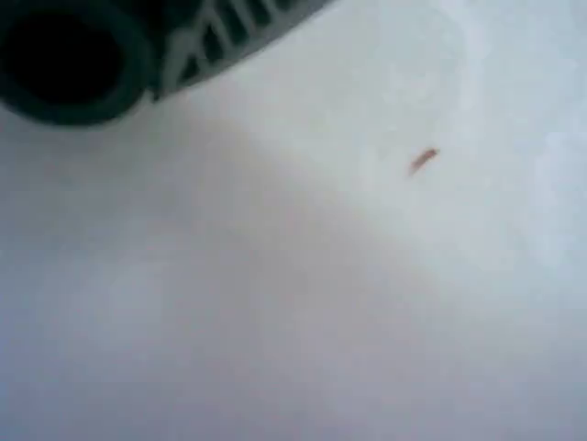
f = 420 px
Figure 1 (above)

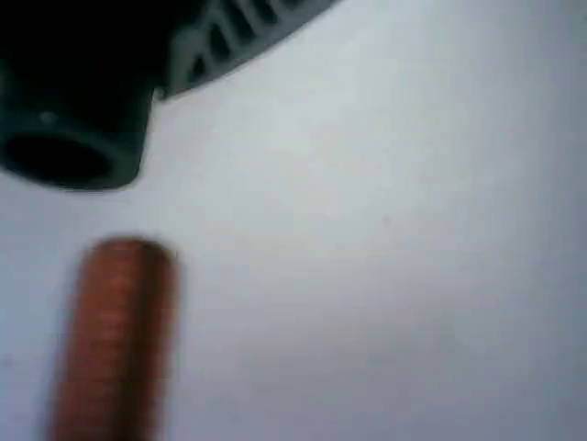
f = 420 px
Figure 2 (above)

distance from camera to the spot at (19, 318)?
Close to 23.0 cm.
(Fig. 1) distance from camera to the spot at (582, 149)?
I'd estimate 12.6 cm.
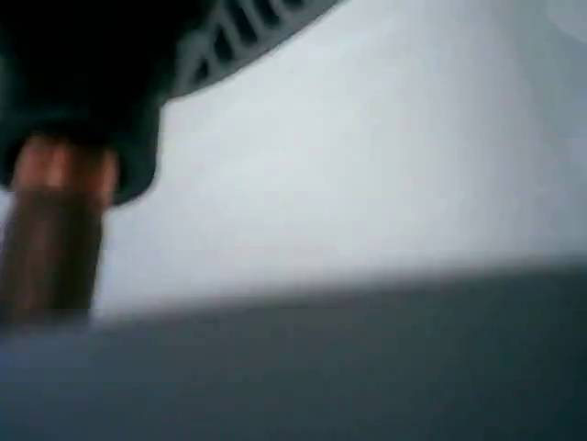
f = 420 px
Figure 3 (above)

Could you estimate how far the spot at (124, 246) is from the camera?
32.9 cm from the camera.
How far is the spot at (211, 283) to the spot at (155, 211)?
Around 8.5 cm, point to point.
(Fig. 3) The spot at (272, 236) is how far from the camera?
32.6 cm or so.
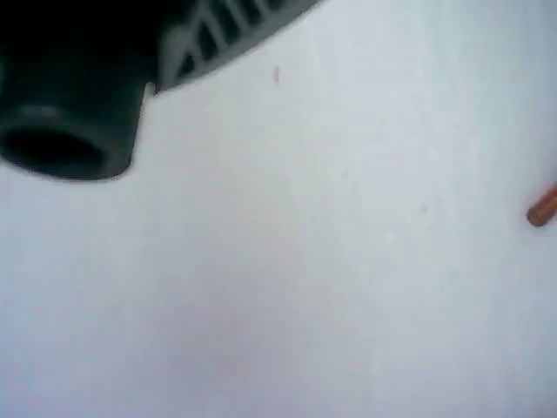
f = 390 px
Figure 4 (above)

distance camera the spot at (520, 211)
Looks like 24.4 cm.
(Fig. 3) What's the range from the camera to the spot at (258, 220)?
33.5 cm.
